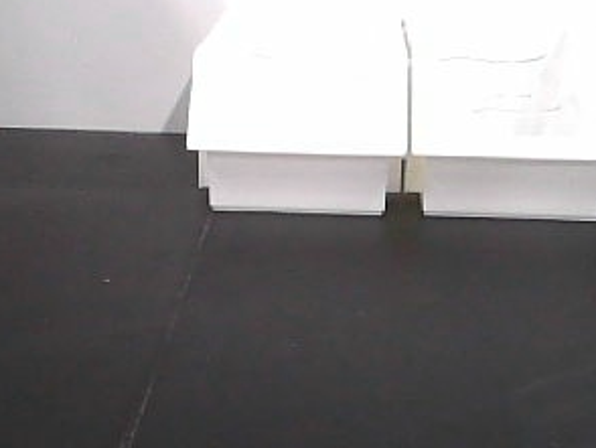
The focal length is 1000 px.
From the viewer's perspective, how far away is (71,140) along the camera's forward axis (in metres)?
0.890

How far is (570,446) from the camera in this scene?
449 mm

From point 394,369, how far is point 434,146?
0.723ft

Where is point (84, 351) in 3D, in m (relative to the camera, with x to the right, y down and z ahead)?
(-0.113, 0.068, 0.529)

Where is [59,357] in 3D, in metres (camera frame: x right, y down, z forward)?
(-0.124, 0.070, 0.521)

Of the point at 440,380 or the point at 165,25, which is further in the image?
the point at 165,25

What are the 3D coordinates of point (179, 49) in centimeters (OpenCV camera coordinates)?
(-10.4, -15.3, 89.5)

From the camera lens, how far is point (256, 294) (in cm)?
59.9

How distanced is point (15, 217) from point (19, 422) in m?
0.274

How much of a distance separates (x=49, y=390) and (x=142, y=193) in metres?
0.289

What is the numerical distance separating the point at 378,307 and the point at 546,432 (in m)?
0.151

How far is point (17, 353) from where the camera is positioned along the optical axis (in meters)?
0.525

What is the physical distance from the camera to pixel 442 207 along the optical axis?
28.44 inches

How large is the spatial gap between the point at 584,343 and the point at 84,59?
0.540 meters

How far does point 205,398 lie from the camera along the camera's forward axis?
485mm

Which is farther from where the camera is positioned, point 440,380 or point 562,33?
point 562,33

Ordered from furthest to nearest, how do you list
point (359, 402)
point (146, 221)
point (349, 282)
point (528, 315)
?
point (146, 221) > point (349, 282) > point (528, 315) > point (359, 402)

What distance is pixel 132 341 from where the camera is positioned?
540 mm

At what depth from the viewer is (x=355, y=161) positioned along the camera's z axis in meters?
0.707

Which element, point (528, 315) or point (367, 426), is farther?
point (528, 315)

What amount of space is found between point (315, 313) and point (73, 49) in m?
0.434

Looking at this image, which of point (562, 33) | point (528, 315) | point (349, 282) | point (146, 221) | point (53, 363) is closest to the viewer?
point (53, 363)

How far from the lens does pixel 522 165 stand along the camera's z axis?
700 mm
